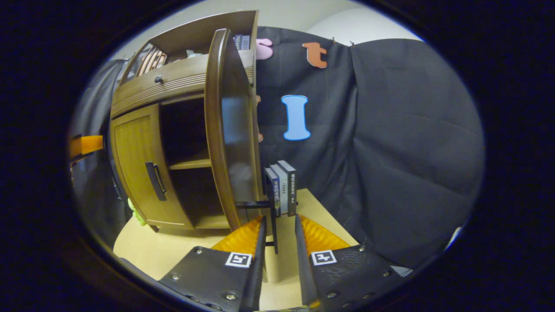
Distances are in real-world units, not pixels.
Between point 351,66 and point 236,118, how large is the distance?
57.6 centimetres

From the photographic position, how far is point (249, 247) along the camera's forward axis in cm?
7.8

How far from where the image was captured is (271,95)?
37.1 cm

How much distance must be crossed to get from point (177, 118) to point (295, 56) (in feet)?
1.43

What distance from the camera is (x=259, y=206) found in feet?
0.45

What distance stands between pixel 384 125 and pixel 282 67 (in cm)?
37.9

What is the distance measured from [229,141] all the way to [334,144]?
42.0 cm

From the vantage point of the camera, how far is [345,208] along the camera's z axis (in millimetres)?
501

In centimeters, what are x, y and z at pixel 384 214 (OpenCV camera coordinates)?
(35.4, 20.6, 32.3)

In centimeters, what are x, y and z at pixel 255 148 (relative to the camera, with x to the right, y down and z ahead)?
(-3.2, -1.7, 19.8)

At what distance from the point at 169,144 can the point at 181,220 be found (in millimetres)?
244

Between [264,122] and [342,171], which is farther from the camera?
[342,171]

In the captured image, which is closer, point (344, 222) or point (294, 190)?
point (294, 190)

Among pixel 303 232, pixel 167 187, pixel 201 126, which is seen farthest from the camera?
pixel 201 126

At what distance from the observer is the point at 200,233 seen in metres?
0.24

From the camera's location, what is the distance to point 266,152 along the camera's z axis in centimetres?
41.0

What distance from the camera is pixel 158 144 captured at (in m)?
0.15

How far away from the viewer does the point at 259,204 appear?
13.6 centimetres

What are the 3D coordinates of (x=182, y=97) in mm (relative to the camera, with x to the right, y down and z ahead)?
(-131, -97, 142)

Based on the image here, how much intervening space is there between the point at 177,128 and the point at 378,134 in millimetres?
596

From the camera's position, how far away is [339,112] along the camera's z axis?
1.374ft

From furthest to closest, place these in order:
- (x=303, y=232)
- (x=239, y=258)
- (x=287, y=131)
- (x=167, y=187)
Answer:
(x=287, y=131)
(x=167, y=187)
(x=303, y=232)
(x=239, y=258)

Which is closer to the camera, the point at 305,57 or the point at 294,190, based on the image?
the point at 294,190
